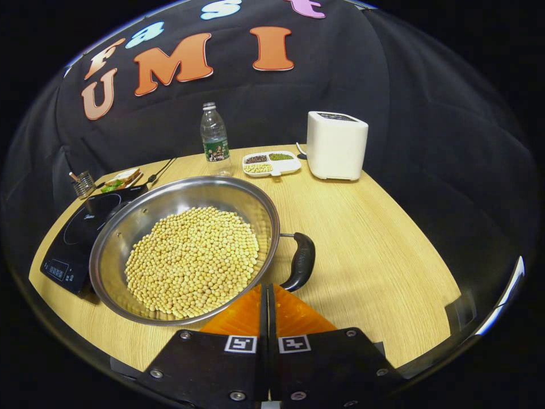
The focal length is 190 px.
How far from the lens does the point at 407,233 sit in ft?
0.83

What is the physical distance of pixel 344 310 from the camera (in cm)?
16.1

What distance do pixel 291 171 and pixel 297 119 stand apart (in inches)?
14.37

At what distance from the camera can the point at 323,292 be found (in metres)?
0.19

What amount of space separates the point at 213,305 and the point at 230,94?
723mm

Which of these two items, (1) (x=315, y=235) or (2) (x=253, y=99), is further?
(2) (x=253, y=99)

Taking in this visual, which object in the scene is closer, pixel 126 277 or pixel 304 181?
pixel 126 277

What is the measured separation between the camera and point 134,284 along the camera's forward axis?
0.543ft

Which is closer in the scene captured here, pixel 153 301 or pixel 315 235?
pixel 153 301

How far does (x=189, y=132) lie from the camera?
0.62 meters

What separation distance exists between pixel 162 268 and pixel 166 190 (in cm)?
15.6

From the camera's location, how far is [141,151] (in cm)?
61.6

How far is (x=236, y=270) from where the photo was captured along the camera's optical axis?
20.3 centimetres

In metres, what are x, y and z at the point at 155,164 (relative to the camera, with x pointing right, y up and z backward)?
(-0.462, 0.184, -0.597)

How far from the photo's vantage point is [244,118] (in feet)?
2.06

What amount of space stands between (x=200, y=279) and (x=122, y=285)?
121mm

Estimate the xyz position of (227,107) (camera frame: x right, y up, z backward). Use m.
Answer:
(-0.168, 0.423, -0.591)
